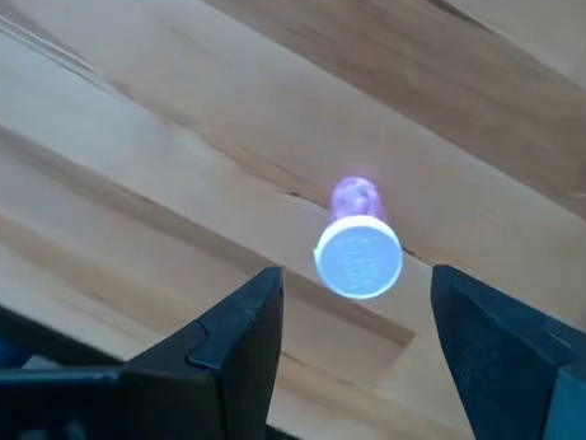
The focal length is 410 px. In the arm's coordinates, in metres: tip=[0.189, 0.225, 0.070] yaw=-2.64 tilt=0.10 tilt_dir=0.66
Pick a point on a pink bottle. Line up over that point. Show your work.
Pink bottle: pixel (356, 244)
Going straight down, the gripper lands at: (366, 263)
Error right in the picture: about -0.004 m
Error up in the picture: about 0.006 m
Picture right, in the arm's axes = (cos(yaw), sin(yaw)) = (cos(-2.64), sin(-2.64)) = (-0.877, -0.481)
Picture up, in the arm's axes = (-sin(yaw), cos(yaw)) = (0.481, -0.877)
Move = error right * picture right + error up * picture up = -0.004 * (-0.877, -0.481) + 0.006 * (0.481, -0.877) = (0.006, -0.003) m
New position = tip + move = (0.189, 0.225) + (0.006, -0.003) = (0.195, 0.222) m
Distance to move = sqrt(0.006^2 + (-0.003)^2) = 0.007 m
Lined up before the move (within 0.02 m)? 0.007 < 0.02, so yes
